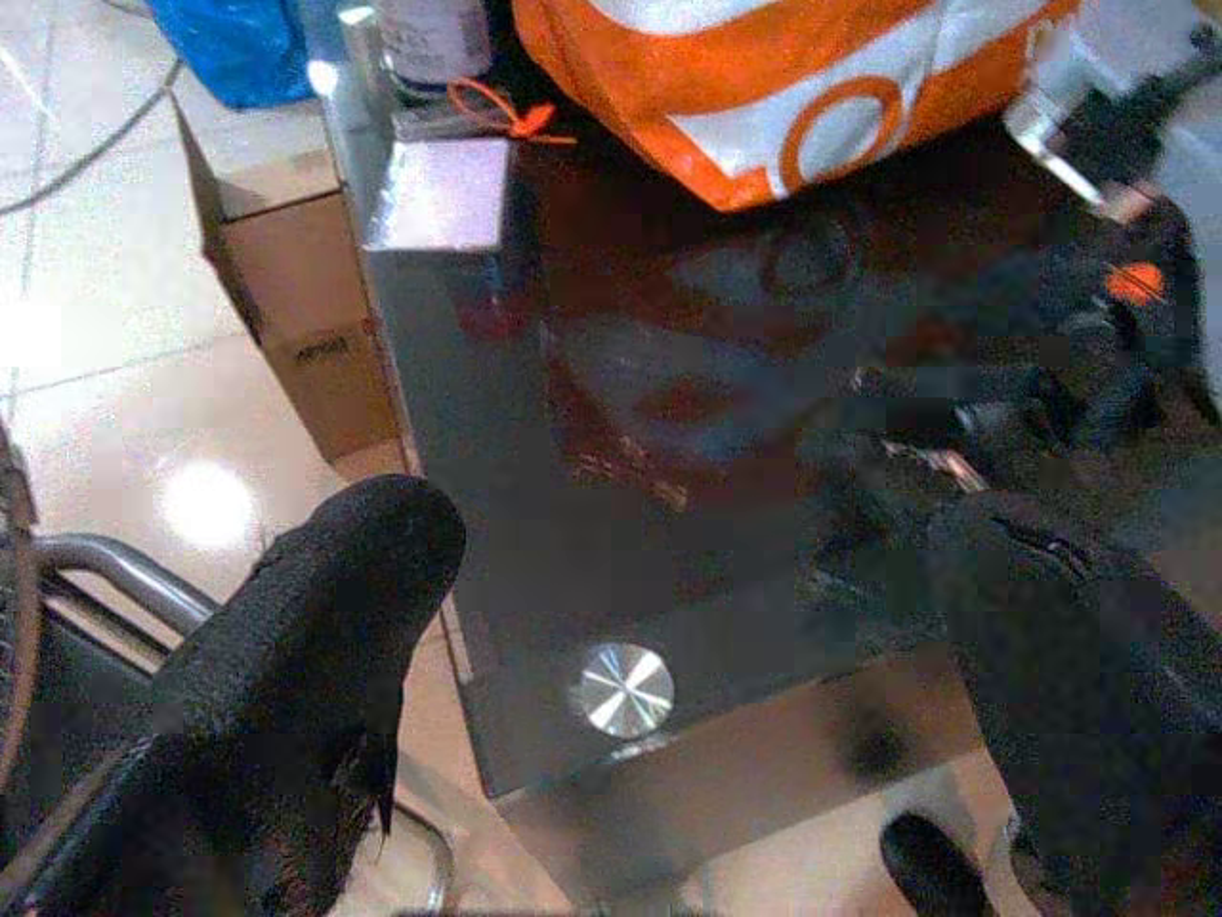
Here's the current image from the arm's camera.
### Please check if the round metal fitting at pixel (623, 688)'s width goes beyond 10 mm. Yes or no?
yes

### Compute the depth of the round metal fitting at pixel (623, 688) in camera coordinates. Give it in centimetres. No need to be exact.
25

